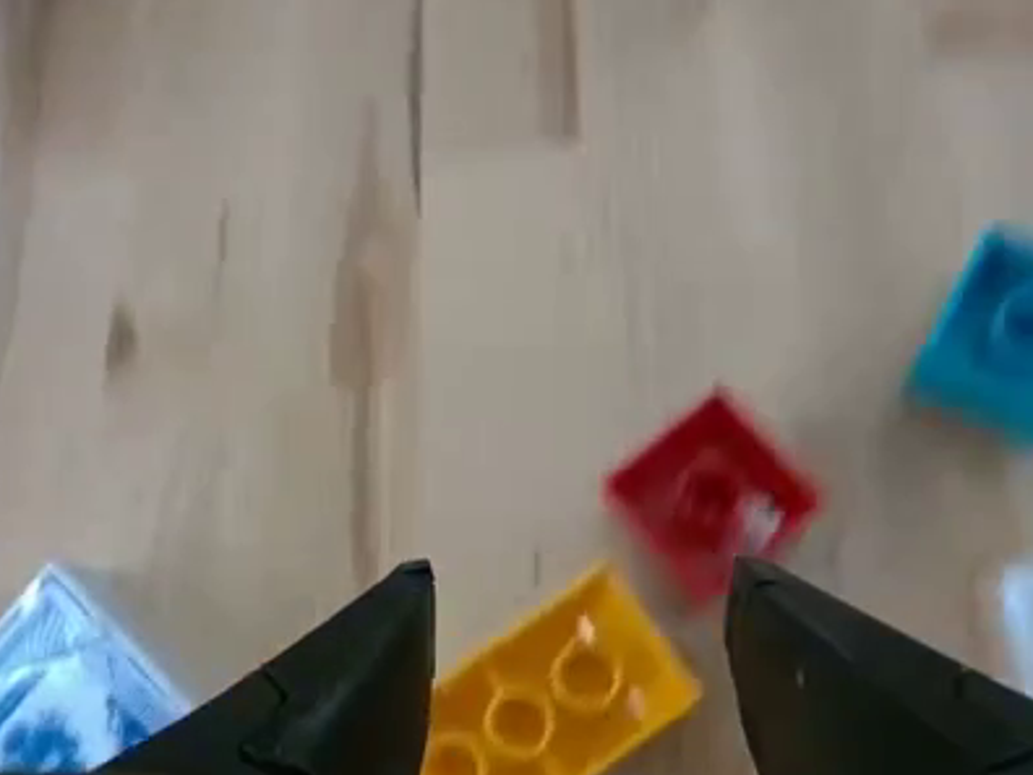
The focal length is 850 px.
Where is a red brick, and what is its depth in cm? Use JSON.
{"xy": [710, 494], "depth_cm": 16.9}
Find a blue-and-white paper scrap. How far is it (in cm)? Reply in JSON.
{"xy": [35, 671], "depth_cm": 18.4}
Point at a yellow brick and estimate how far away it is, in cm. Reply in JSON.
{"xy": [530, 721], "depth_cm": 16.1}
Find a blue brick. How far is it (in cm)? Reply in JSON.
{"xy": [1021, 327], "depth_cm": 16.6}
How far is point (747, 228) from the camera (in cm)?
20.5
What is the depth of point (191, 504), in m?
0.21
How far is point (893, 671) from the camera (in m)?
0.07
